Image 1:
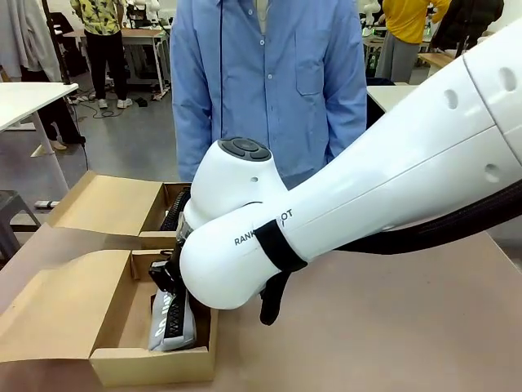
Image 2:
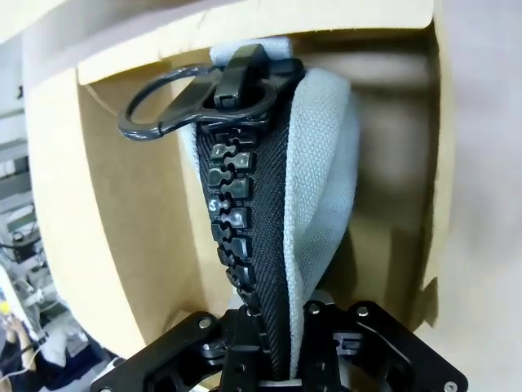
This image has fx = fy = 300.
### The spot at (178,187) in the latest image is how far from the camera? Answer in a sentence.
From where the picture was taken, the spot at (178,187) in the latest image is about 23.6 centimeters away.

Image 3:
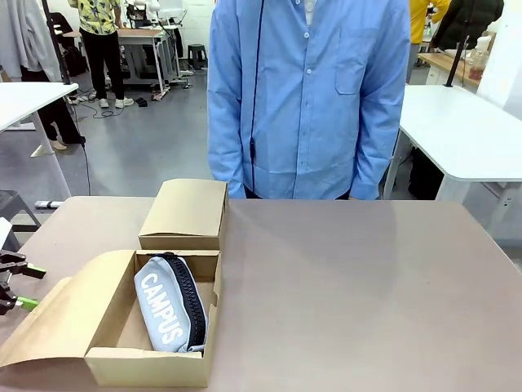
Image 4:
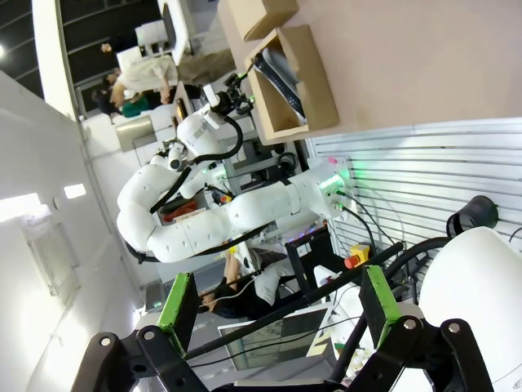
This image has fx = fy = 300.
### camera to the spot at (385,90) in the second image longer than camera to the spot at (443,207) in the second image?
Yes

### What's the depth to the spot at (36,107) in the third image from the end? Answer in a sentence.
The camera's distance to the spot at (36,107) in the third image from the end comes out to 17.4 centimeters.

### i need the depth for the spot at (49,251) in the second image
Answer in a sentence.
Along the camera's viewing axis, the spot at (49,251) in the second image is 25.4 centimeters out.

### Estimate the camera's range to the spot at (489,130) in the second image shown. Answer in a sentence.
The distance between the lens and the spot at (489,130) in the second image shown is 13.3 centimeters.

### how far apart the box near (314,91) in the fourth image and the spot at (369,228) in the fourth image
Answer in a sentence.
From the box near (314,91) in the fourth image to the spot at (369,228) in the fourth image it is 49.1 centimeters.

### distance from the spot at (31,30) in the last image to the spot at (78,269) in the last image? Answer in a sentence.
The segment joining the spot at (31,30) in the last image and the spot at (78,269) in the last image has a length of 563.9 centimeters.

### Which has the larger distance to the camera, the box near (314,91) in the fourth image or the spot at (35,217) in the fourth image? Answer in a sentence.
Of the box near (314,91) in the fourth image and the spot at (35,217) in the fourth image, the one sitting further away is the spot at (35,217) in the fourth image.

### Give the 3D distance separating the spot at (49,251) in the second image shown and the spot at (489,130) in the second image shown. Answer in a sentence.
The direct distance between the spot at (49,251) in the second image shown and the spot at (489,130) in the second image shown works out to 38.7 centimeters.

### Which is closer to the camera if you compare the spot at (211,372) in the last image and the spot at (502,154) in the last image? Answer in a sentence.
Measured from the camera, the closer of the spot at (211,372) in the last image and the spot at (502,154) in the last image is the spot at (502,154) in the last image.

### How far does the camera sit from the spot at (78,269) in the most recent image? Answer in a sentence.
The camera is separated from the spot at (78,269) in the most recent image by 294.4 centimeters.

